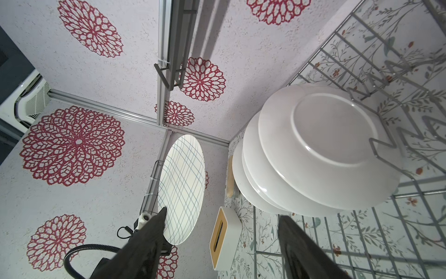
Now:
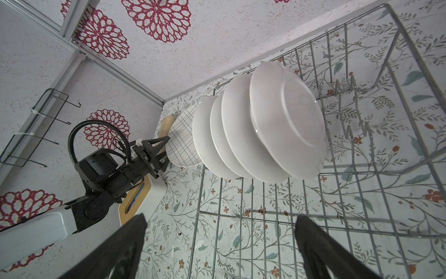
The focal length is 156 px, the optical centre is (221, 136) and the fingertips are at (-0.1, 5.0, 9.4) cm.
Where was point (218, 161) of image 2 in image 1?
[262, 199]
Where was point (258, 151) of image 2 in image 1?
[289, 187]
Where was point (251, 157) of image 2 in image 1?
[286, 194]
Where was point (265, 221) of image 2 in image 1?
[342, 266]
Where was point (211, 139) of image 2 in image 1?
[247, 180]
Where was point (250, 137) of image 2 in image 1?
[276, 173]
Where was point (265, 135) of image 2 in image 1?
[282, 171]
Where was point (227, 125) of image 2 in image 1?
[251, 166]
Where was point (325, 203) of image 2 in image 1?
[425, 240]
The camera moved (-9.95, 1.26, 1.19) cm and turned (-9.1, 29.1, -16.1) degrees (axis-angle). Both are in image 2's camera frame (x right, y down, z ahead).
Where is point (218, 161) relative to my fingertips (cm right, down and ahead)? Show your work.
In image 1: (262, 199)
Lens distortion: small
Without the rotation = (262, 199) rotated by (9.1, -29.1, 16.1) degrees = (166, 170)
Parallax in x = 166 − 218 = -52 px
Pixels from centre = 166 − 221 = -55 px
Depth = (focal length × move right − pixels from centre × move ahead) ÷ parallax = (156 × (-9.95) − (-55) × 1.19) ÷ (-52) = (-1552.2 − (-65.45)) ÷ (-52) = -1486.75 ÷ (-52) = 28.6 cm
Right of the camera ≈ -0.5 cm
Down from the camera ≈ 4.4 cm
Offset = (right, down, depth) − fingertips = (-0.5, 4.4, 28.6) − (-0.1, 5.0, 9.4) = (-0.4, -0.6, 19.2) cm
If I closed now, would that point be between the fingertips? no
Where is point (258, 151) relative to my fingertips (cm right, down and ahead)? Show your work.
In image 1: (289, 187)
Lens distortion: small
Without the rotation = (289, 187) rotated by (9.1, -29.1, 16.1) degrees = (194, 163)
Parallax in x = 194 − 258 = -64 px
Pixels from centre = 194 − 221 = -27 px
Depth = (focal length × move right − pixels from centre × move ahead) ÷ parallax = (156 × (-9.95) − (-27) × 1.19) ÷ (-64) = (-1552.2 − (-32.13)) ÷ (-64) = -1520.07 ÷ (-64) = 23.8 cm
Right of the camera = (x − centre x) × depth ÷ focal length = (258 − 221) × 23.8 ÷ 156 = 5.6 cm
Down from the camera = (y − centre y) × depth ÷ focal length = (151 − 136) × 23.8 ÷ 156 = 2.3 cm
Offset = (right, down, depth) − fingertips = (5.6, 2.3, 23.8) − (-0.1, 5.0, 9.4) = (5.7, -2.7, 14.4) cm
If I closed now, would that point be between the fingertips? no
